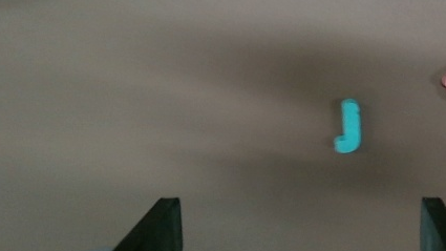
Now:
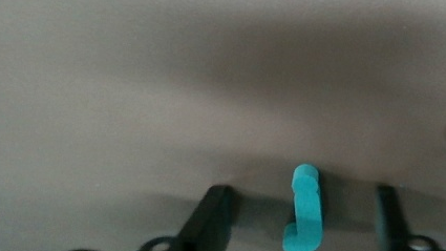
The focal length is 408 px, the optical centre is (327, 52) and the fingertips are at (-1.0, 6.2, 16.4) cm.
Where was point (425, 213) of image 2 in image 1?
[421, 127]
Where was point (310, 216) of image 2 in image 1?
[353, 128]
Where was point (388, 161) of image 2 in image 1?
[398, 97]
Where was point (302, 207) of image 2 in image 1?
[348, 123]
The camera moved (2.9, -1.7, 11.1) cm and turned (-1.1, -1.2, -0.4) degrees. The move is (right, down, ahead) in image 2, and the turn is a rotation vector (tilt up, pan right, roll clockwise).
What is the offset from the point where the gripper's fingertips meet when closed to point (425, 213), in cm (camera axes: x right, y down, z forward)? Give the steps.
In image 1: (421, 127)
Lens distortion: small
Corrected for the turn = (421, 127) rotated by (1.1, 1.2, 0.4) degrees = (429, 120)
Shift in y = 120 - 213 = -93 px
Pixels from centre = 120 - 52 = 68 px
Depth = (focal length * move down - pixels from centre * move ahead) / shift = (408 * (-1.7) - 68 * 11.1) / (-93) = (-693.6 - 754.8) / (-93) = -1448.4 / (-93) = 15.6 cm
Right of the camera = (x - centre x) * depth / focal length = (425 - 327) * 15.6 / 408 = 3.7 cm
Down from the camera = (y - centre y) * depth / focal length = (213 - 52) * 15.6 / 408 = 6.2 cm
From the fingertips = (right, down, depth) - fingertips = (3.7, 6.2, 15.6) - (-1.0, 6.2, 16.4) = (4.7, 0.0, -0.8) cm
Between the fingers? maybe
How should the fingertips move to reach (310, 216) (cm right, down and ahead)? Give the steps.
In image 1: (353, 128)
Lens distortion: small
Corrected for the turn = (353, 128) rotated by (1.1, 1.2, 0.4) degrees = (361, 120)
Shift in y = 120 - 216 = -96 px
Pixels from centre = 120 - 52 = 68 px
Depth = (focal length * move down - pixels from centre * move ahead) / shift = (408 * (-1.7) - 68 * 11.1) / (-96) = (-693.6 - 754.8) / (-96) = -1448.4 / (-96) = 15.1 cm
Right of the camera = (x - centre x) * depth / focal length = (310 - 327) * 15.1 / 408 = -0.6 cm
Down from the camera = (y - centre y) * depth / focal length = (216 - 52) * 15.1 / 408 = 6.1 cm
From the fingertips = (right, down, depth) - fingertips = (-0.6, 6.1, 15.1) - (-1.0, 6.2, 16.4) = (0.4, -0.1, -1.3) cm
Between the fingers? yes
